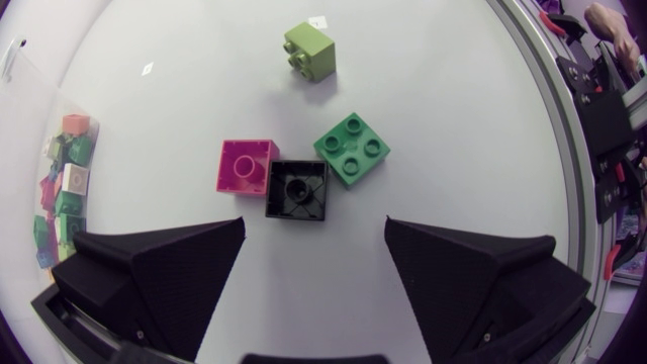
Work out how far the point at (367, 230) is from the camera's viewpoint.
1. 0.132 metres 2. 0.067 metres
1
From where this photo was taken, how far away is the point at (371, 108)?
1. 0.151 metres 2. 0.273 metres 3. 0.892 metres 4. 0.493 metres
1
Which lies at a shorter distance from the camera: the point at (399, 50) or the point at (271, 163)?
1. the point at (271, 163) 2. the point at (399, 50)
1
